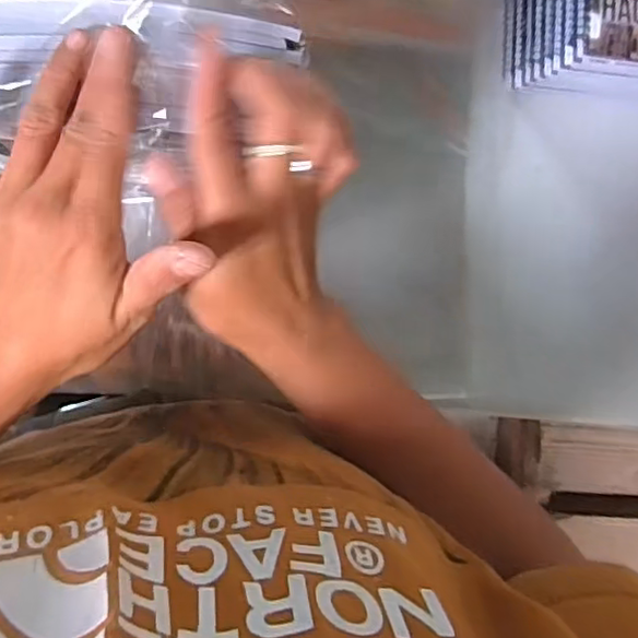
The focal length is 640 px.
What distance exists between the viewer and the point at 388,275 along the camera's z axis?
54.1 cm

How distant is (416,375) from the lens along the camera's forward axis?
21.16 inches

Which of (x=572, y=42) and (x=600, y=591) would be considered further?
(x=572, y=42)

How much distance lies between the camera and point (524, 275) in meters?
0.534

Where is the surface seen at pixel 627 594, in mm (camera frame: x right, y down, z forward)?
(127, 112, 309)

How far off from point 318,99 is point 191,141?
0.057 meters

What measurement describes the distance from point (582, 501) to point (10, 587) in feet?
4.084

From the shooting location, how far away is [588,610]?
0.985 ft

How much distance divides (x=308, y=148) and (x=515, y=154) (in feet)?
1.039

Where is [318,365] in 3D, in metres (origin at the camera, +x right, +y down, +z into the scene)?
(-0.003, 0.019, 0.320)

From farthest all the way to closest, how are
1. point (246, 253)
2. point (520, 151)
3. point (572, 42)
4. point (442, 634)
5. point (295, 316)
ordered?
point (520, 151) → point (572, 42) → point (295, 316) → point (246, 253) → point (442, 634)

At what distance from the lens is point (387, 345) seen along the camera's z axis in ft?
1.782

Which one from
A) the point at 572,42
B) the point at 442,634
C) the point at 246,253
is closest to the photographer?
the point at 442,634

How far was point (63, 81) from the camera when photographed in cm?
24.8

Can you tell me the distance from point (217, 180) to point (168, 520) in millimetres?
138

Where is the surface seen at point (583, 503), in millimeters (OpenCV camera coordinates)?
(472, 318, 1303)

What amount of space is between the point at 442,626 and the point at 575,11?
1.318 ft

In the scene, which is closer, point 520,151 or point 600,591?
point 600,591

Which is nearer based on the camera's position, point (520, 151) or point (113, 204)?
point (113, 204)

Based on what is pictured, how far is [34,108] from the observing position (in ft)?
0.807

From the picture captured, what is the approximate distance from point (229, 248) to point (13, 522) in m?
0.135

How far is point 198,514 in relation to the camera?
0.269 meters

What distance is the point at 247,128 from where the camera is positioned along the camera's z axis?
26.2 cm
